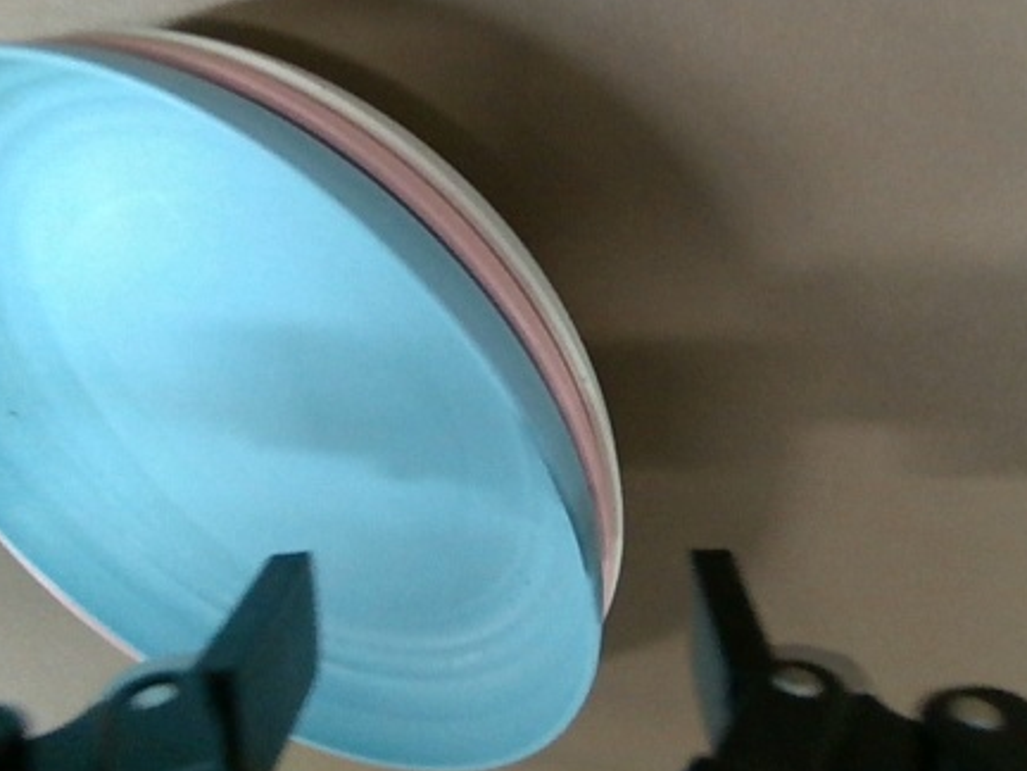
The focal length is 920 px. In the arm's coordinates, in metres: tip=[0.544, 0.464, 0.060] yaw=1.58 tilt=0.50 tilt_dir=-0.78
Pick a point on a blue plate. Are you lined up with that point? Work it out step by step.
Blue plate: pixel (181, 350)
Spot straight below the gripper: (598, 414)
Offset right in the image ≈ -0.096 m
Offset up in the image ≈ 0.010 m
Image right, in the arm's axes = (cos(yaw), sin(yaw)) = (cos(1.58), sin(1.58)) = (-0.009, 1.000)
Image up, in the arm's axes = (-sin(yaw), cos(yaw)) = (-1.000, -0.009)
Move = offset right × image right + offset up × image up = -0.096 × (-0.009, 1.000) + 0.010 × (-1.000, -0.009) = (-0.009, -0.096) m
New position = tip + move = (0.544, 0.464) + (-0.009, -0.096) = (0.535, 0.368) m
Length of the move = √((-0.009)² + (-0.096)²) = 0.096 m
Lined up (within 0.02 m)? 0.096 ≥ 0.02, so no
